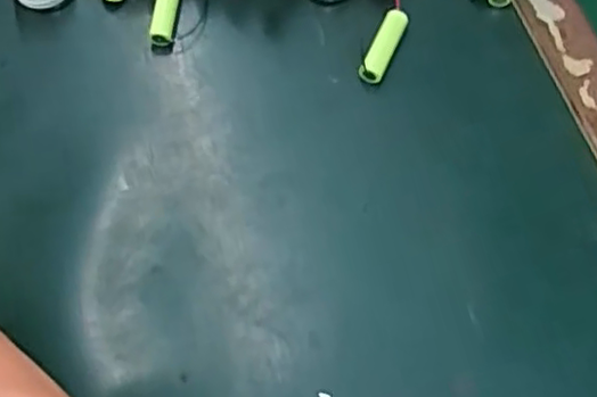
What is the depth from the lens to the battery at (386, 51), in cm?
47.2
